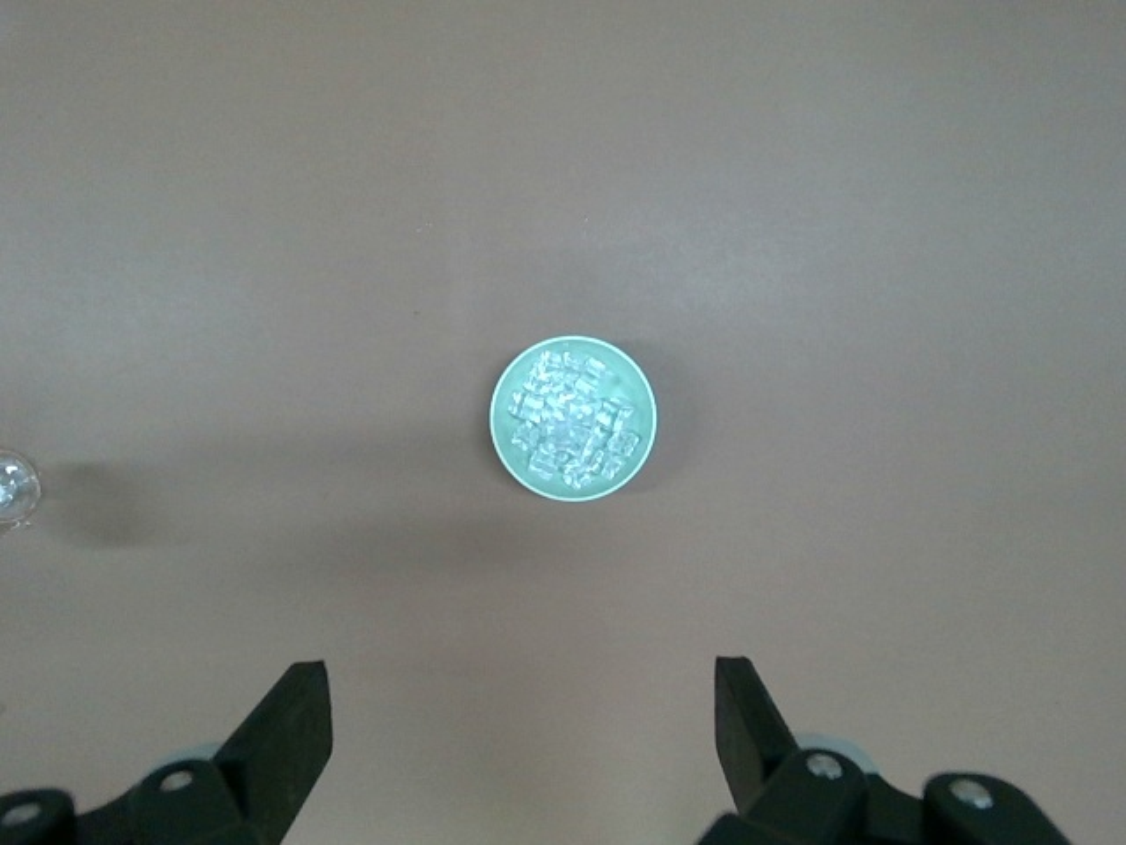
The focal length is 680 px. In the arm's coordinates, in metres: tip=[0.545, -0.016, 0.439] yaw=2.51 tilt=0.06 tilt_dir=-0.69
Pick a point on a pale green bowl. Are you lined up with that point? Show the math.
Pale green bowl: at (627, 382)
Where the gripper would land: (578, 439)
Gap right in the image ≈ 0.042 m
Gap up in the image ≈ 0.047 m
Image right, in the arm's axes = (cos(yaw), sin(yaw)) = (cos(2.51), sin(2.51)) = (-0.807, 0.590)
Image up, in the arm's axes = (-sin(yaw), cos(yaw)) = (-0.590, -0.807)
Move = gap right · image right + gap up · image up = 0.042 · (-0.807, 0.590) + 0.047 · (-0.590, -0.807) = (-0.062, -0.013) m
New position = tip + move = (0.545, -0.016) + (-0.062, -0.013) = (0.483, -0.029) m
Distance to move = √((-0.062)² + (-0.013)²) = 0.063 m
Lined up (within 0.02 m)? 0.063 ≥ 0.02, so no
